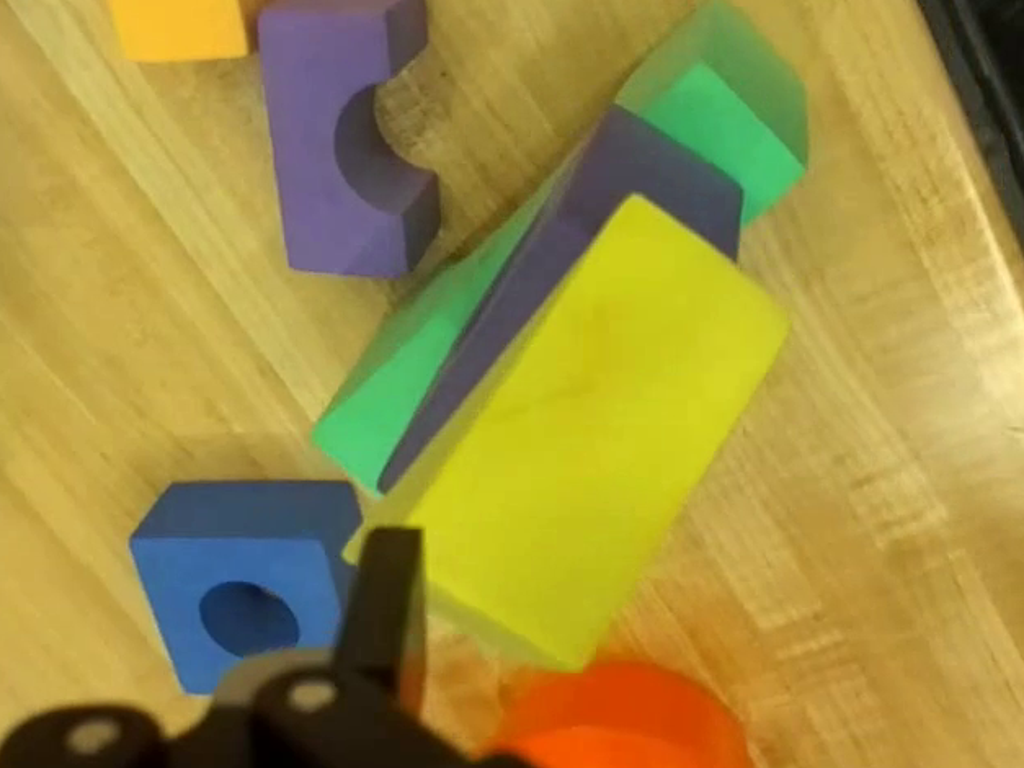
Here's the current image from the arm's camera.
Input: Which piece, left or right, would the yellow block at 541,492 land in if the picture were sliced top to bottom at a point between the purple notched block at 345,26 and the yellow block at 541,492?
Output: Right
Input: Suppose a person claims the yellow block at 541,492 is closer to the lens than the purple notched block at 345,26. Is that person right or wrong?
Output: Right
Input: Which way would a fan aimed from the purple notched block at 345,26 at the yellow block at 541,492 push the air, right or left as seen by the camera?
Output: Right
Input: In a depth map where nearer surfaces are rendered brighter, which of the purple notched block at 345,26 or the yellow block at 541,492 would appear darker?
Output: The purple notched block
